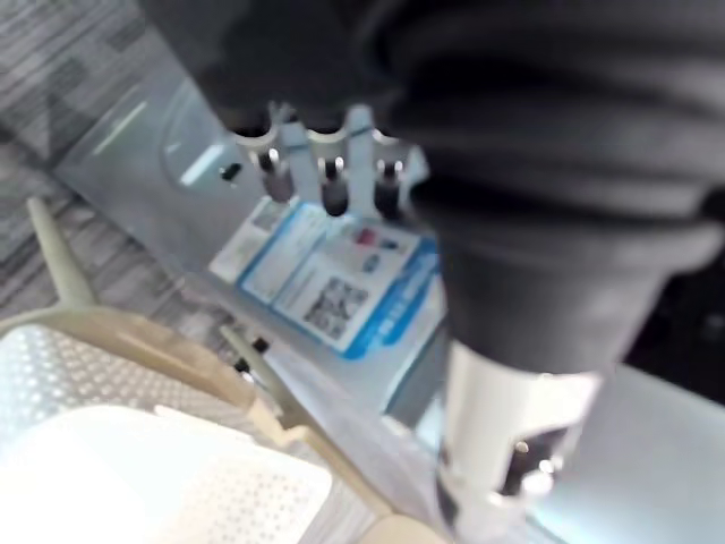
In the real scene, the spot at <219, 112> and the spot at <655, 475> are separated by 155 mm, point to point.
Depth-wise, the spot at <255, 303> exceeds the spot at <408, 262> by 30 mm.
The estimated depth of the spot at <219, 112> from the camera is 112 mm.
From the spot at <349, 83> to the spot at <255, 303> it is 131 mm.
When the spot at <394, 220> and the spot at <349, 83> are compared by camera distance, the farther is the spot at <394, 220>.
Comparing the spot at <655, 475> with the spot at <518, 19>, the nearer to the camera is the spot at <518, 19>.
